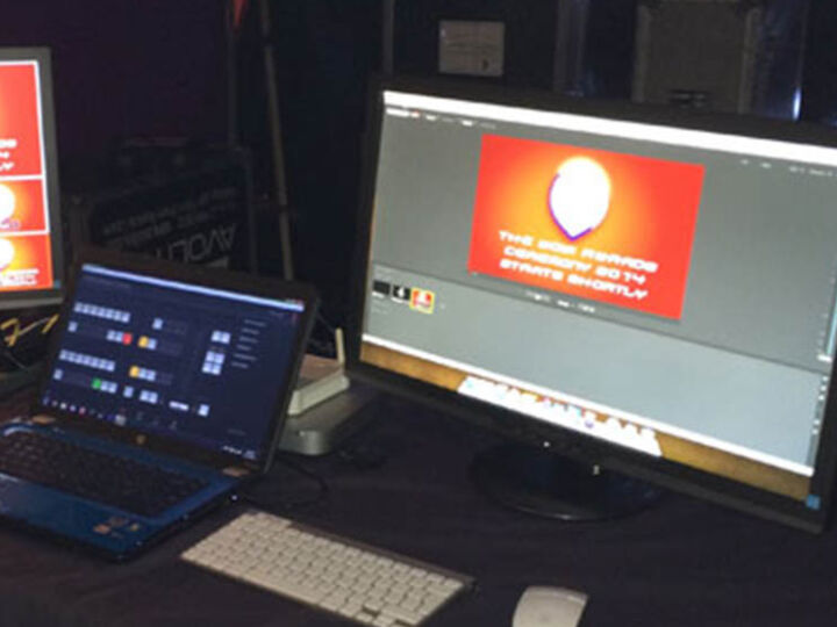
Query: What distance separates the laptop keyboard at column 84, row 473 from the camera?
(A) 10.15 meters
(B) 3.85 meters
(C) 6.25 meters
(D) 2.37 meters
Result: (D) 2.37 meters
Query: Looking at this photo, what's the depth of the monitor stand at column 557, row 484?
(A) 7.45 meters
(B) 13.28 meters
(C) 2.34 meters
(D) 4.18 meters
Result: (C) 2.34 meters
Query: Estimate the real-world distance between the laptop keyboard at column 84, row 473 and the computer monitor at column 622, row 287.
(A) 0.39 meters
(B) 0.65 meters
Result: (B) 0.65 meters
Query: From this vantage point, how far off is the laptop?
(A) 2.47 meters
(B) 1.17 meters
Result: (A) 2.47 meters
